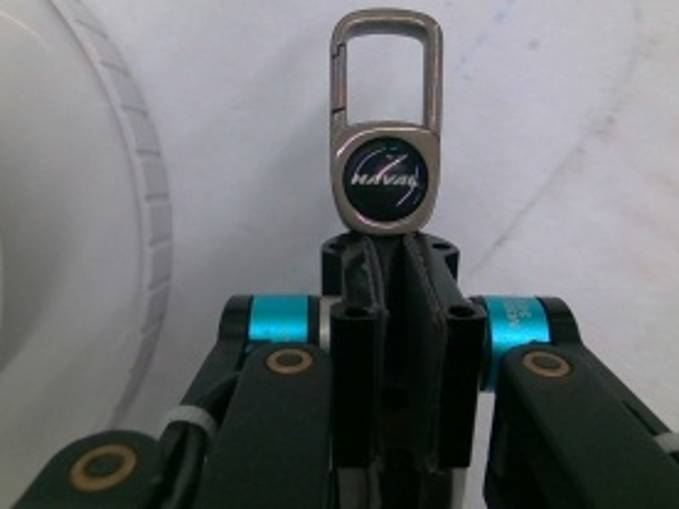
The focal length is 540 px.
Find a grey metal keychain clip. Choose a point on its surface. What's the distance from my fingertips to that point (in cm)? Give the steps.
Where the fingertips would meet: at (377, 286), depth ≈ 11.4 cm
Grey metal keychain clip: at (385, 151), depth ≈ 8.3 cm
Ahead = object depth − fingertip depth = 8.3 − 11.4 = -3.1 cm
Right of the fingertips ≈ -0.1 cm
Down from the fingertips ≈ -2.3 cm
Straight-line distance = √(ahead² + right² + down²) = √((-3.1)² + (-0.1)² + (-2.3)²) = 3.9 cm
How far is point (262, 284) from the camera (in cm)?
13.4
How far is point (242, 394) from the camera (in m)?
0.065
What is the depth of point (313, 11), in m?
0.127
